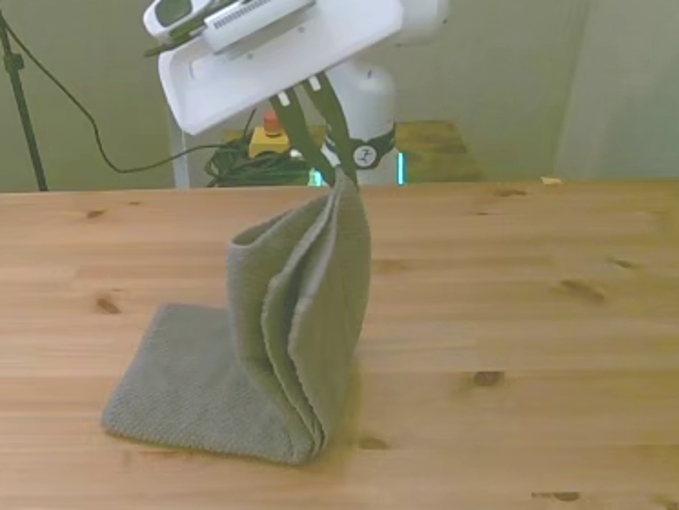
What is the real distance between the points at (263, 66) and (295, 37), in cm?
3.4
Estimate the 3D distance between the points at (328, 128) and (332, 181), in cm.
4.3
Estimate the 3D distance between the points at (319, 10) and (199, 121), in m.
0.13
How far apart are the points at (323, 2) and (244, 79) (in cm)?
8.4
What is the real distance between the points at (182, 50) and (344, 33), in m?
0.13
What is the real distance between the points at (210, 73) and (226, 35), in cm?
3.3
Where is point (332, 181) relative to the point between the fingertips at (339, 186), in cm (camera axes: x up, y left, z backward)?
0.4, 0.7, 1.1
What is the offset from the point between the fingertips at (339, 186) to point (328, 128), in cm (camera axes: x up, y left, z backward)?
4.6, 1.1, 1.8
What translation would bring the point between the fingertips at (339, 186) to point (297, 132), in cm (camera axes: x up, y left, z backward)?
4.3, 3.6, 1.4
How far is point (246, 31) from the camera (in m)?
0.57
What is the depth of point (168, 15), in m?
0.56
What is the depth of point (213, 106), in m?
0.58
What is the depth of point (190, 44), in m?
0.57
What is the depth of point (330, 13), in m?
0.56
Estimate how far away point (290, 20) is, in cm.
56.4
